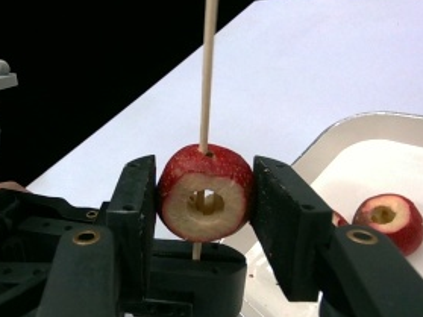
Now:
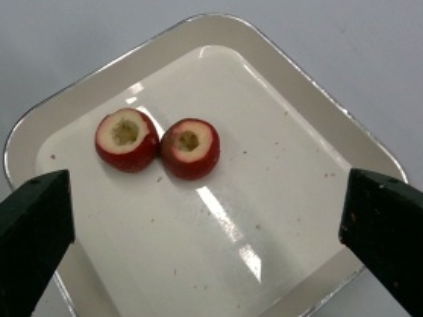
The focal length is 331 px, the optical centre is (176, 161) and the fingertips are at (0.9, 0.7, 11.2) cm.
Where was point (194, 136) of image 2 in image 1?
[387, 210]
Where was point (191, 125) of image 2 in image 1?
[378, 200]
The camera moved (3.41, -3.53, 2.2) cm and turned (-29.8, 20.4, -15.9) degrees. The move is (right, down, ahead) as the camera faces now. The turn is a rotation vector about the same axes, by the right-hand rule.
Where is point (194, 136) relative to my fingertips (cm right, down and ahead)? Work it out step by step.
Same point in image 1: (387, 210)
Lens distortion: small
Without the rotation = (387, 210) rotated by (29.8, -20.4, 15.9) degrees = (254, 74)
Disparity in y = 74 − 136 = -62 px
Pixels from centre = 74 − 161 = -87 px
Depth = (focal length × move down − pixels from centre × move ahead) / disparity = (331 × (-3.53) − (-87) × 2.2) / (-62) = (-1168.43 − (-191.4)) / (-62) = -977.03 / (-62) = 15.8 cm
Right of the camera = (x − centre x) × depth / focal length = (194 − 176) × 15.8 / 331 = 0.9 cm
Down from the camera = (y − centre y) × depth / focal length = (136 − 161) × 15.8 / 331 = -1.2 cm
From the fingertips = (right, down, depth) − fingertips = (0.9, -1.2, 15.8) − (0.9, 0.7, 11.2) = (0.0, -1.9, 4.6) cm
Is that point where the fingertips would close? no
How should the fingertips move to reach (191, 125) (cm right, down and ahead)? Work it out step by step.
Same point in image 1: (378, 200)
Lens distortion: small
Without the rotation = (378, 200) rotated by (29.8, -20.4, 15.9) degrees = (251, 63)
Disparity in y = 63 − 125 = -62 px
Pixels from centre = 63 − 161 = -98 px
Depth = (focal length × move down − pixels from centre × move ahead) / disparity = (331 × (-3.53) − (-98) × 2.2) / (-62) = (-1168.43 − (-215.6)) / (-62) = -952.83 / (-62) = 15.4 cm
Right of the camera = (x − centre x) × depth / focal length = (191 − 176) × 15.4 / 331 = 0.7 cm
Down from the camera = (y − centre y) × depth / focal length = (125 − 161) × 15.4 / 331 = -1.7 cm
From the fingertips = (right, down, depth) − fingertips = (0.7, -1.7, 15.4) − (0.9, 0.7, 11.2) = (-0.2, -2.4, 4.2) cm
Is that point where the fingertips would close? no
